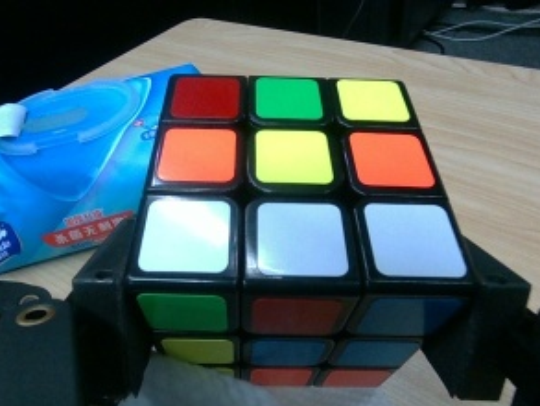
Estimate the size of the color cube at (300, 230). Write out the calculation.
Actual size: about 5.8 cm
Endpoints: (137, 230), (457, 230)
Apparent size = 457 - 137 = 320 px
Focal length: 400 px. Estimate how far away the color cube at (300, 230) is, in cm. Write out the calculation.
Distance = focal length * actual size / apparent size = 400 * 5.8 / 320 = 7.2 cm
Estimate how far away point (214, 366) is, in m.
0.092
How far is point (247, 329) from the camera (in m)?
0.078
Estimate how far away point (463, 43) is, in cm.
160.5
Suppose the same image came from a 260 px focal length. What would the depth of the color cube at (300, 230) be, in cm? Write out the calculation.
Distance = focal length * actual size / apparent size = 260 * 5.8 / 320 = 4.7 cm
